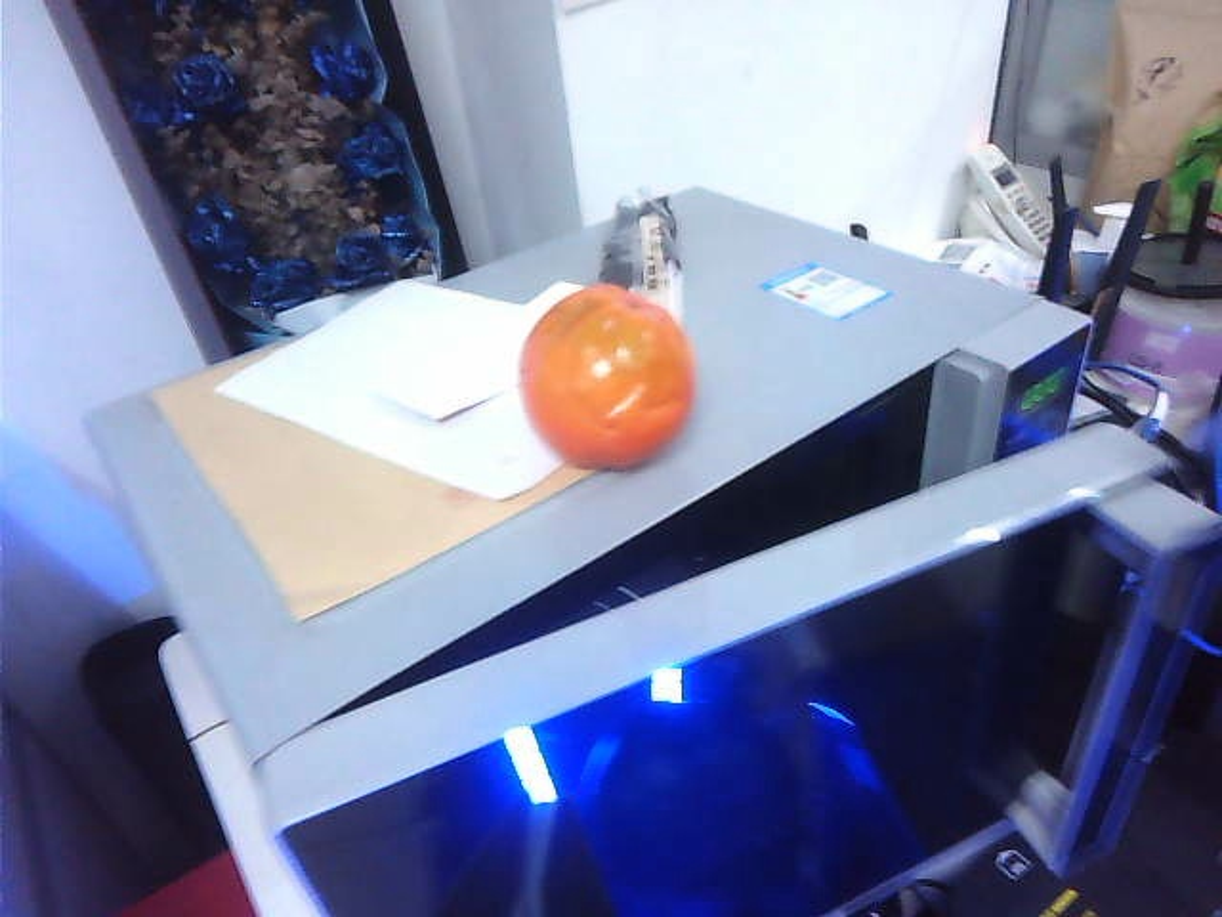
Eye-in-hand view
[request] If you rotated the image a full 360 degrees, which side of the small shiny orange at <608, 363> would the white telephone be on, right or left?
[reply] Right
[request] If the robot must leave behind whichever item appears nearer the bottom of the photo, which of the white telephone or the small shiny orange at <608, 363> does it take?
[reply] The white telephone
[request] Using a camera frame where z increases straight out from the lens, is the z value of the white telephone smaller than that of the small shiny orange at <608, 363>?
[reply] No
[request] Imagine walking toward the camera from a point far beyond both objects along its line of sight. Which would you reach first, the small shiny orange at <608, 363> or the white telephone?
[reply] The white telephone
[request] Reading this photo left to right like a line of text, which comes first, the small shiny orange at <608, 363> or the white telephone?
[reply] The small shiny orange
